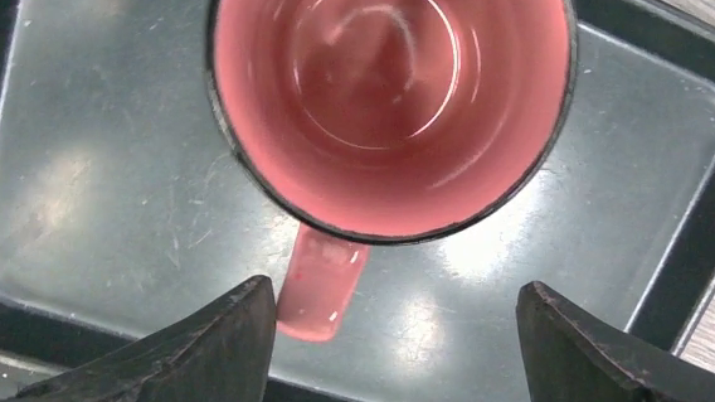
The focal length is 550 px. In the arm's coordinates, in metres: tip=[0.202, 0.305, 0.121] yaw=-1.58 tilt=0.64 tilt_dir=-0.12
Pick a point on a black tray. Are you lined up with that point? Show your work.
Black tray: pixel (88, 219)
Going straight down, the gripper lands at: (379, 211)
Gap right in the image ≈ -0.131 m
Gap up in the image ≈ -0.001 m
Image right, in the arm's axes = (cos(yaw), sin(yaw)) = (cos(-1.58), sin(-1.58)) = (-0.009, -1.000)
Image up, in the arm's axes = (-sin(yaw), cos(yaw)) = (1.000, -0.009)
Move = gap right * image right + gap up * image up = -0.131 * (-0.009, -1.000) + (-0.001) * (1.000, -0.009) = (0.000, 0.131) m
Goal = tip + move = (0.202, 0.305) + (0.000, 0.131) = (0.202, 0.436) m
Distance to move = sqrt(0.000^2 + 0.131^2) = 0.131 m
Lined up (within 0.02 m)? 0.131 >= 0.02, so no
